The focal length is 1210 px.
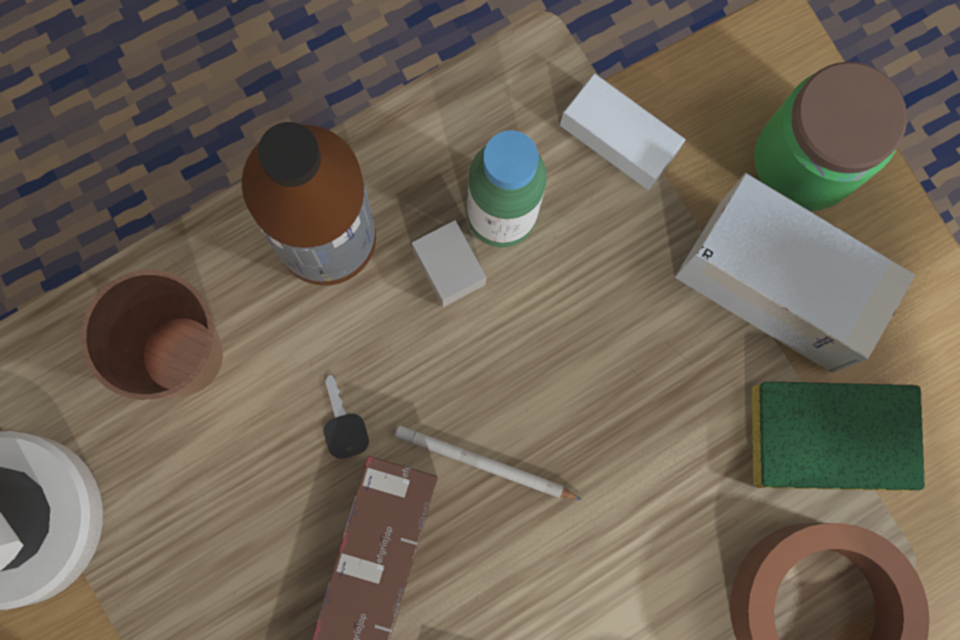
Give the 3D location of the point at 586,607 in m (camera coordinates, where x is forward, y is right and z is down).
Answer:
(0.748, 0.066, 0.178)

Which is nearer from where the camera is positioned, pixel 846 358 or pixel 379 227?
pixel 846 358

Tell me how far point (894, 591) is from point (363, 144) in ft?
1.41

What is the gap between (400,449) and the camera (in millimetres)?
761

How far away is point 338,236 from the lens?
2.191 ft

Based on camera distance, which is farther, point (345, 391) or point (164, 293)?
point (345, 391)

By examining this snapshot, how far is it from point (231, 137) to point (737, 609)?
1.09 m

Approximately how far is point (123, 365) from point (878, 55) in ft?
4.13

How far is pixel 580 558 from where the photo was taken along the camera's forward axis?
29.62 inches

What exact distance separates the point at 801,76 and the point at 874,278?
169 millimetres

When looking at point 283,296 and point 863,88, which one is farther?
point 283,296

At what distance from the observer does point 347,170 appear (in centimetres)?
64.5

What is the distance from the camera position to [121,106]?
1.61 meters

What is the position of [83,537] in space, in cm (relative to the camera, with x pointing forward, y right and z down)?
(71.5, -23.4, 12.9)

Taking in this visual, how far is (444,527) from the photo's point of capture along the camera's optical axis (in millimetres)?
753

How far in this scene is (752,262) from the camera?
71.4 cm

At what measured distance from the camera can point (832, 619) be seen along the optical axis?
75.0 centimetres

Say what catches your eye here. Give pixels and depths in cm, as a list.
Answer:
- box (621,131): 76.9 cm
- bottle (310,202): 62.9 cm
